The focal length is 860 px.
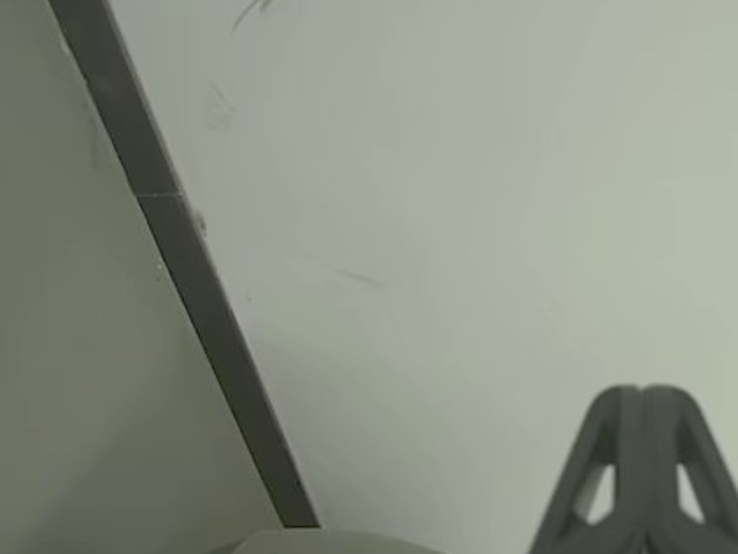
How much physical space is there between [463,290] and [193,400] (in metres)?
0.32

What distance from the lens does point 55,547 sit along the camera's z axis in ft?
2.67

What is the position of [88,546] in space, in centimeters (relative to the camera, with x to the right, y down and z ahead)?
(-23.3, 23.3, 84.6)

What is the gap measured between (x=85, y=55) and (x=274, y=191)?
18.6 centimetres

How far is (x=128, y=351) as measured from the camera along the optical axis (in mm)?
906

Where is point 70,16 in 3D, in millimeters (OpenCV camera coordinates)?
(-236, -215, 817)

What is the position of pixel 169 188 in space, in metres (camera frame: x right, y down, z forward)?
(-0.174, -0.082, 0.889)

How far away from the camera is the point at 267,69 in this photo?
2.602ft

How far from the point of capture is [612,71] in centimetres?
68.9

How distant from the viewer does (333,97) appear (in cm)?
78.7

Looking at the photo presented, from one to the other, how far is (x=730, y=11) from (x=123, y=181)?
0.57 meters

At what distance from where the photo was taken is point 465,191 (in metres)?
0.79

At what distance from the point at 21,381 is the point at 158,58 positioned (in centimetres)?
28.6

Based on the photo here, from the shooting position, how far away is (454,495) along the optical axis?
1008 millimetres

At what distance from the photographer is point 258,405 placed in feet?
3.34

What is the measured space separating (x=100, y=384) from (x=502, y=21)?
481mm

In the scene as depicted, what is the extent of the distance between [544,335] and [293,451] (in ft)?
1.12

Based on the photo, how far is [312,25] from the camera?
29.85 inches
